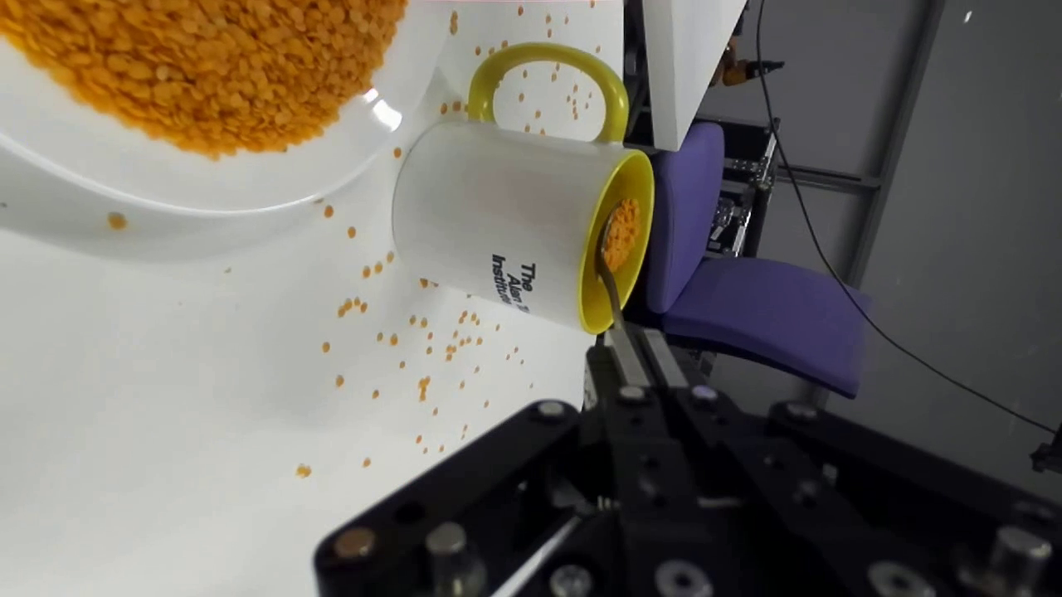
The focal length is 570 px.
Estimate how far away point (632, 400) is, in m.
0.119
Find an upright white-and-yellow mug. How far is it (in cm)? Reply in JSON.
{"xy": [497, 211], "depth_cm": 22.9}
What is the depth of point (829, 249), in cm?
263.6
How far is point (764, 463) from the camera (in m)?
0.096
